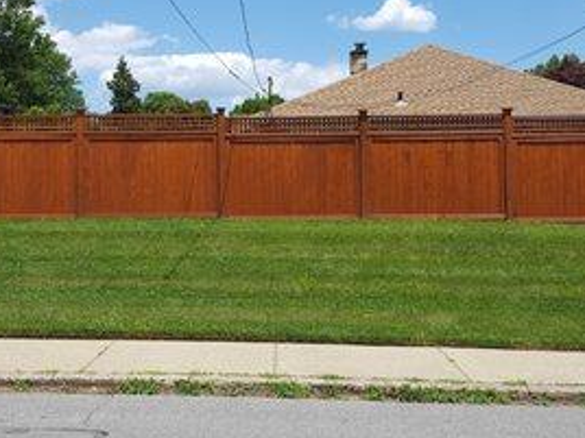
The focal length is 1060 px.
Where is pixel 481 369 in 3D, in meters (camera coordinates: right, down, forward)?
(1.74, 1.38, 9.90)

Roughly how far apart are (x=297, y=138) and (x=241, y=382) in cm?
1136

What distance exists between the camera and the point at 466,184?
2001cm

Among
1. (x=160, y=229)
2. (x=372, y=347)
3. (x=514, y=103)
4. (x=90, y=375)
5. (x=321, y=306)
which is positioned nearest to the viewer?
(x=90, y=375)

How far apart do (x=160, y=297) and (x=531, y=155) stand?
9.41 meters

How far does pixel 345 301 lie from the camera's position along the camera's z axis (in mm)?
13236

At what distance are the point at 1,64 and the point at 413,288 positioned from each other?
208ft

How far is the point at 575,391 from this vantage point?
9.00 m

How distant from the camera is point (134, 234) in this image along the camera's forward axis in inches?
696

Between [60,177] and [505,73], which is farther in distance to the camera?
[505,73]

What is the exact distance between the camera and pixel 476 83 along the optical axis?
110 feet

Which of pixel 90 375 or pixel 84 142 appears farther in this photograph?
pixel 84 142

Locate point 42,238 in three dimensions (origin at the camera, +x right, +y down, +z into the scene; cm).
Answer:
(-414, 33, 1737)

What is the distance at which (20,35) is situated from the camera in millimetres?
72058

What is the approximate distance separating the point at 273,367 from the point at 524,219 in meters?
11.2

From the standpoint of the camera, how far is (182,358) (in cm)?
1012

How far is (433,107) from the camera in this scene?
32.6 meters

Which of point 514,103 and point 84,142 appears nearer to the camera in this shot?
point 84,142

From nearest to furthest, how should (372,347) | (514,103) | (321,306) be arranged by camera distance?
(372,347)
(321,306)
(514,103)

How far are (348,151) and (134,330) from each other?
9470 millimetres

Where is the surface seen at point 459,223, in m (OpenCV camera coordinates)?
(2.99, 0.07, 19.18)

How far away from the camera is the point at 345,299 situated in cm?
1336

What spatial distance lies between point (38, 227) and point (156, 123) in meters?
3.23
